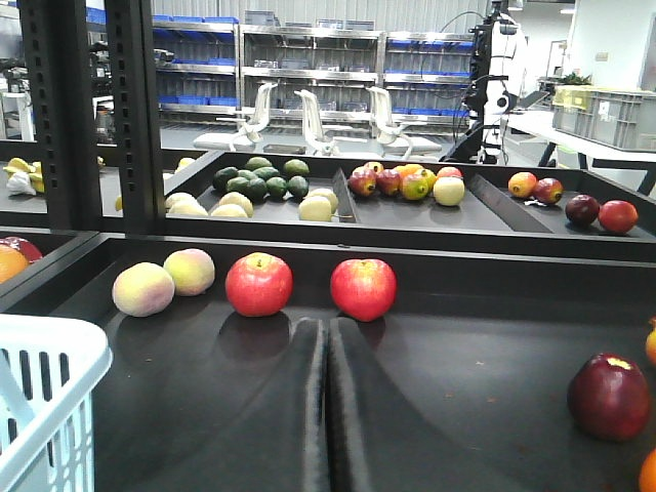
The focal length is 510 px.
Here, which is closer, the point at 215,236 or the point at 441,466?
the point at 441,466

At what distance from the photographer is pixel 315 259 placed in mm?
844

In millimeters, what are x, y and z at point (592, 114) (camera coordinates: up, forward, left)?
(513, 2257, -1192)

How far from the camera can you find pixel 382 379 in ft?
0.293

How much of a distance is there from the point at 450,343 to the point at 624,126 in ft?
5.798

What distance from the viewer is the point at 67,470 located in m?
0.364

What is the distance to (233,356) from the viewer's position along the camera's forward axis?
653 millimetres

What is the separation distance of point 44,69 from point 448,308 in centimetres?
73.9

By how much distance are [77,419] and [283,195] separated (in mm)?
1024

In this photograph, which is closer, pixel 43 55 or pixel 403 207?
pixel 43 55

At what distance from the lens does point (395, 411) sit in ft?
0.259

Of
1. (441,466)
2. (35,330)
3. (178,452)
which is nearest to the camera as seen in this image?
(441,466)

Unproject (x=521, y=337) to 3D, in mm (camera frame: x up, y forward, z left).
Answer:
(-154, 727, -282)

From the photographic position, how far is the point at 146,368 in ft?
2.037

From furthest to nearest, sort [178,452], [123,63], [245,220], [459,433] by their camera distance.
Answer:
[245,220] → [123,63] → [459,433] → [178,452]

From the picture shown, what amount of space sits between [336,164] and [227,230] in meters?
0.737

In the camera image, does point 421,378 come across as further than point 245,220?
No

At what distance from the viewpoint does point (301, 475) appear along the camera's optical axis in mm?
61

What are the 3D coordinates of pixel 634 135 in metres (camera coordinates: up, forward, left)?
(0.371, 2.003, -1.222)

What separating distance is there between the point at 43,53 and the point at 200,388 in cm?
58.3

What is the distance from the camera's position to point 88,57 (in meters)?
0.864

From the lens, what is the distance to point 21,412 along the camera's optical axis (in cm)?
29.1

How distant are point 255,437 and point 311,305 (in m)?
0.733
